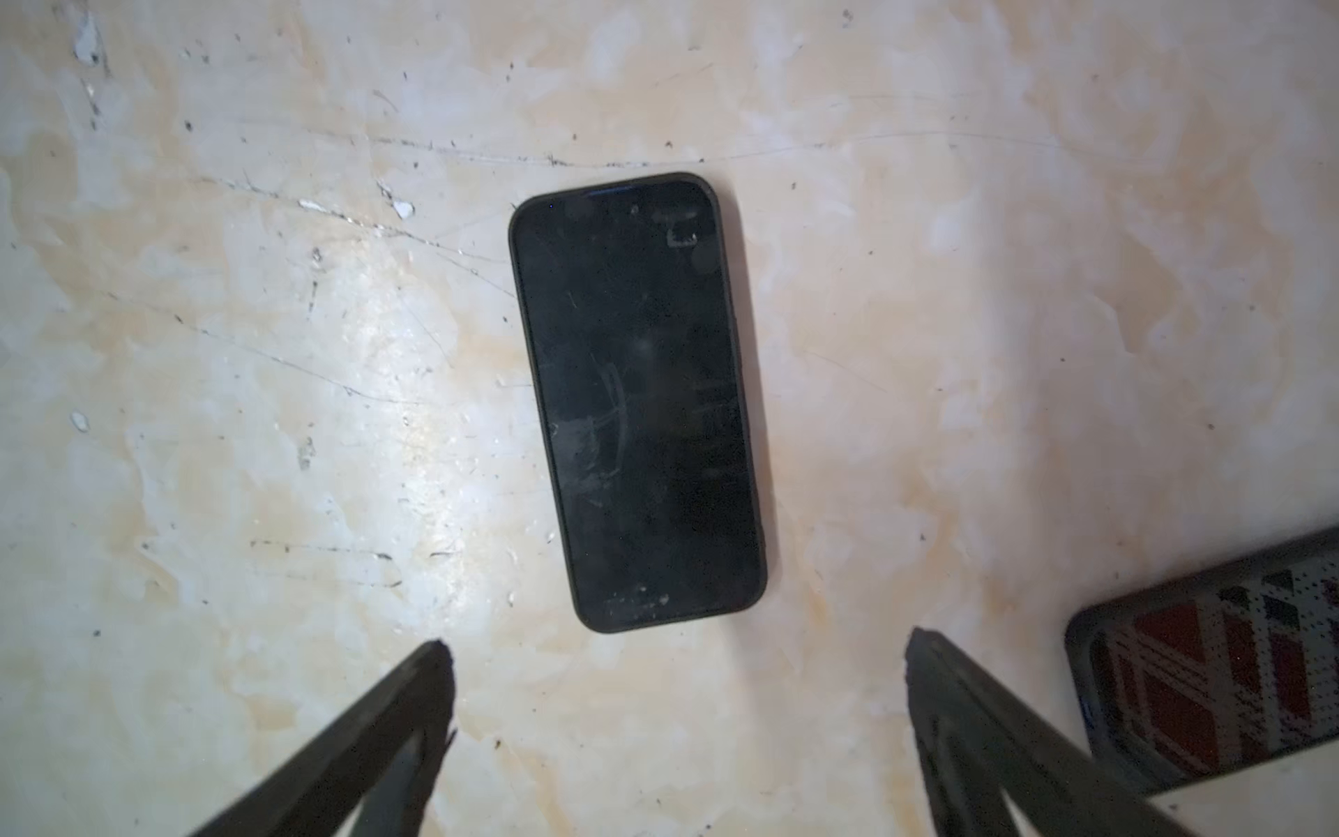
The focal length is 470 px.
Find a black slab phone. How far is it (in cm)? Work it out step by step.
Pixel: (637, 405)
Edges: (607, 183), (678, 622)
Span in the image = √((678 − 607)² + (622 − 183)²) = 445 px
Real span ≈ 15.2 cm
Distance = focal length × real span / span in the image = 470 × 15.2 / 445 = 16.1 cm
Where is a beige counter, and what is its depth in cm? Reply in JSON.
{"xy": [217, 363], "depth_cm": 17.3}
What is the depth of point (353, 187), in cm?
16.9
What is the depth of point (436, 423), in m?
0.177
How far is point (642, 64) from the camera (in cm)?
16.8
